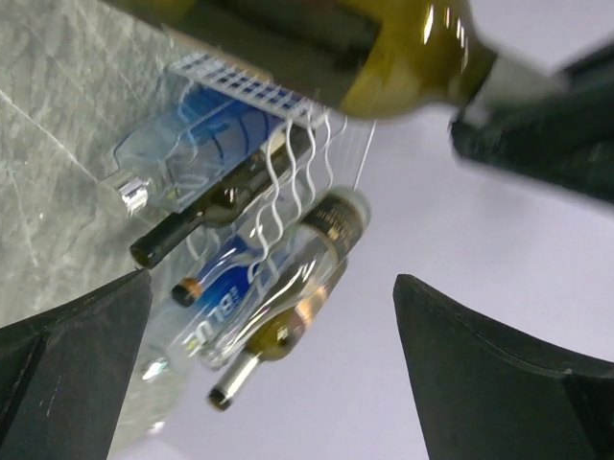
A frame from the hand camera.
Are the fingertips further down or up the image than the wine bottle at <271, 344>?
The fingertips are further up in the image.
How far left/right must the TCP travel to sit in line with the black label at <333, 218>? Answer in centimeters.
Around 6.5 centimeters to the right.
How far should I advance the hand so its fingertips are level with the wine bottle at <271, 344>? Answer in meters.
Approx. 0.143 meters.
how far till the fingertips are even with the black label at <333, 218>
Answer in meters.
Around 0.268 meters forward.
